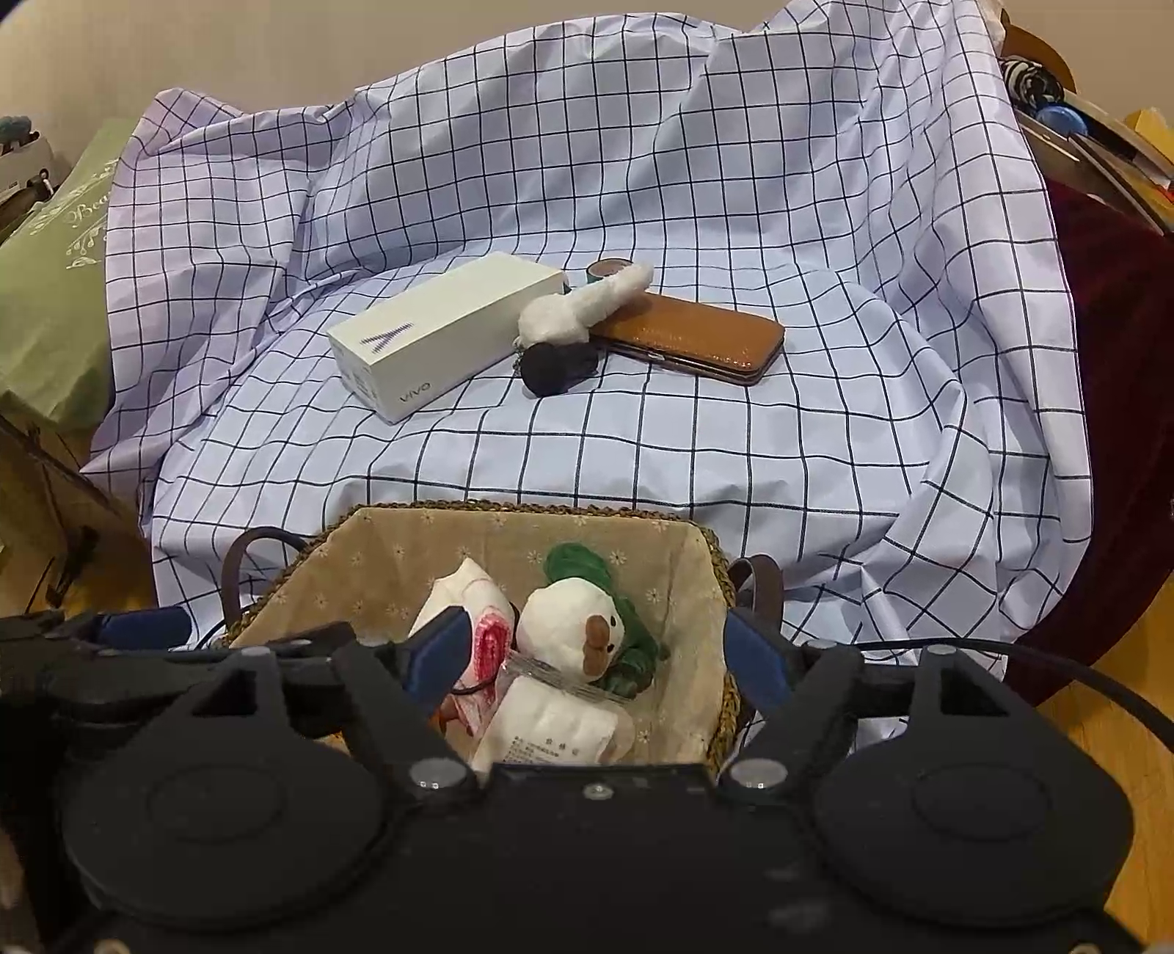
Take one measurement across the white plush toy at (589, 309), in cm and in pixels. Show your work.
Real span ≈ 10.3 cm
Opposite edges: (518, 335), (646, 289)
Span in the image = √((646 - 518)² + (335 - 289)²) = 136 px
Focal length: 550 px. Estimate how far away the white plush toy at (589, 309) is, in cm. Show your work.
Depth = focal length × real span / span in the image = 550 × 10.3 / 136 = 41.7 cm
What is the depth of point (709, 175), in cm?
50.5
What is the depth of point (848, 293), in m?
0.413
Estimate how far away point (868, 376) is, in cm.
35.7
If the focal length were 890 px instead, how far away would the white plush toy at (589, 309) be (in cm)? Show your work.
Depth = focal length × real span / span in the image = 890 × 10.3 / 136 = 67.4 cm
